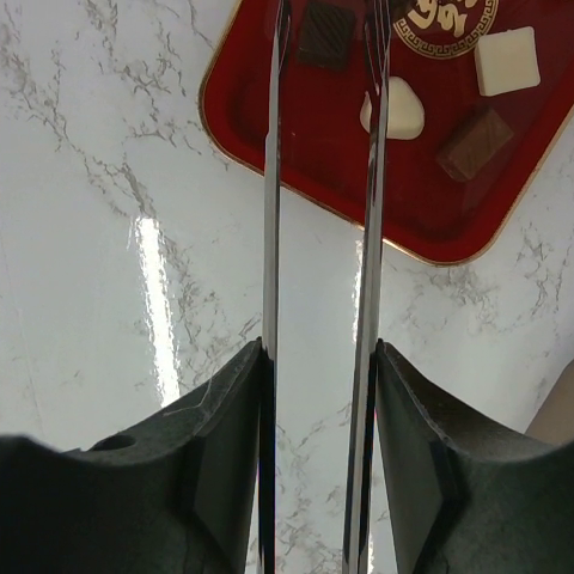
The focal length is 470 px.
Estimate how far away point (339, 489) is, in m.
0.307
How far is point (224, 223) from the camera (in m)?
0.260
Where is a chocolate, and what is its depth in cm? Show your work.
Position in the image: (507, 60)
Edge pixels: (476, 67), (536, 57)
Size in the image = √((536 − 476)² + (67 − 57)²) = 61 px
Actual size ≈ 2.9 cm
Distance = focal length × actual size ÷ size in the image = 470 × 2.9 ÷ 61 = 22.3 cm
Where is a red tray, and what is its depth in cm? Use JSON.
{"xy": [303, 132], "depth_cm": 24.8}
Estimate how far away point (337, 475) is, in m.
0.304
